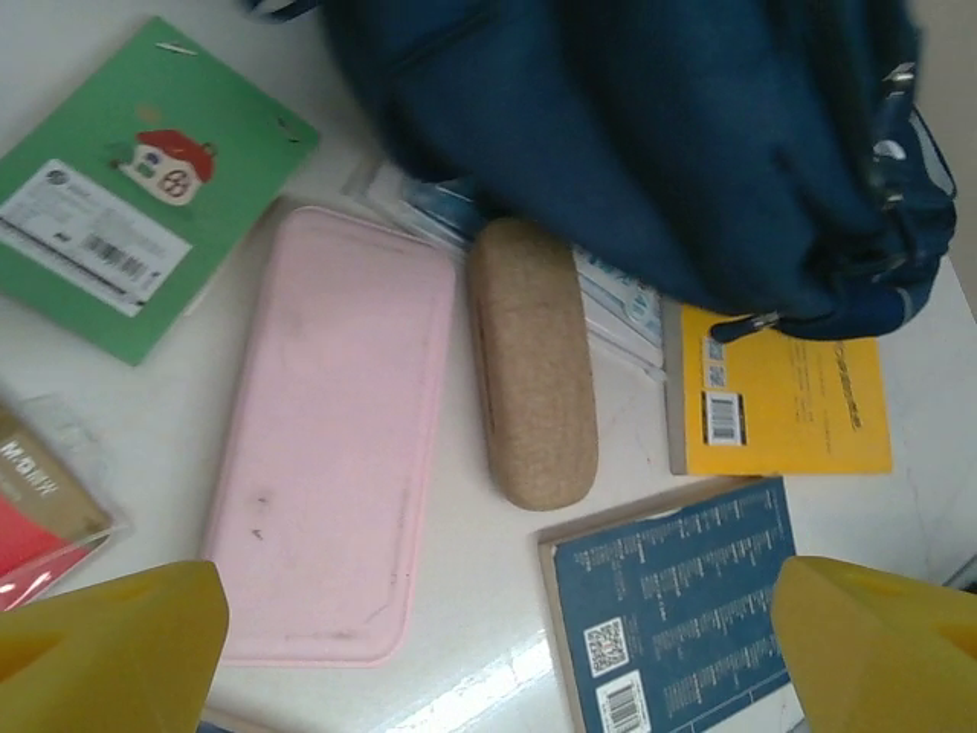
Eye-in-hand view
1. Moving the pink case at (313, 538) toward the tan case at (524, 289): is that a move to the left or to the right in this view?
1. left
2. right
2
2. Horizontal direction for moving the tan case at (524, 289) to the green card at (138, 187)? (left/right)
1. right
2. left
2
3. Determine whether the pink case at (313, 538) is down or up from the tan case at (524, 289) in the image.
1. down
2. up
1
